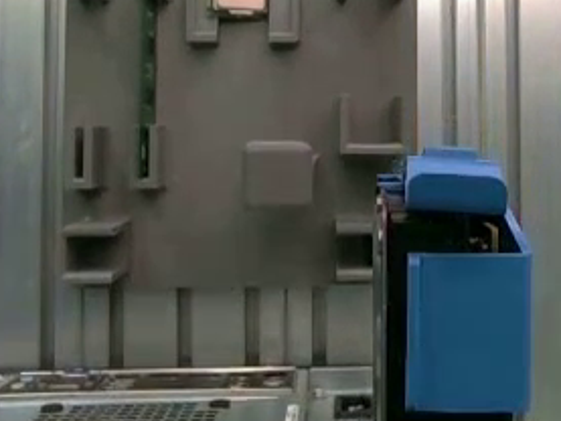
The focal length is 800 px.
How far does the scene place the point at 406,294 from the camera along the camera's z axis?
13.6 cm

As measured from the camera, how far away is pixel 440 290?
12.8cm

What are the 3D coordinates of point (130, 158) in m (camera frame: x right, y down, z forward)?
(-0.083, -0.030, 0.468)

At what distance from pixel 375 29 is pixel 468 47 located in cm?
5.9

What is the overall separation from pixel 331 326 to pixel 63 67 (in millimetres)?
219

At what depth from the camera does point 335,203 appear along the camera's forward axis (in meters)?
0.476

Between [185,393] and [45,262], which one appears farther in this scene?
[45,262]

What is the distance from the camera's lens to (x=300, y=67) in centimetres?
47.1

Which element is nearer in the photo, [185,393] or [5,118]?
[185,393]

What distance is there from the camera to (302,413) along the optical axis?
40.4 cm

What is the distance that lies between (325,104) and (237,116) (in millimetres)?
51

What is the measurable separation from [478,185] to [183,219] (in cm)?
35.9

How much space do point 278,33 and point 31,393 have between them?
0.233 m

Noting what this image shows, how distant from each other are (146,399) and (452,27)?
27.1cm

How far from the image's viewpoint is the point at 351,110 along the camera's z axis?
469 mm

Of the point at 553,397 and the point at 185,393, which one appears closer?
the point at 185,393

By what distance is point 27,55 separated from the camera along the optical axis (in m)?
0.486

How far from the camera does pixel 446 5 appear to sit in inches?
18.62

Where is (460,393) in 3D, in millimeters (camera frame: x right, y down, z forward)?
(29, 29, 129)

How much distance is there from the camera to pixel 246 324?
491 millimetres

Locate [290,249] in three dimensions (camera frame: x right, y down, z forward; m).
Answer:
(0.007, 0.022, 0.480)
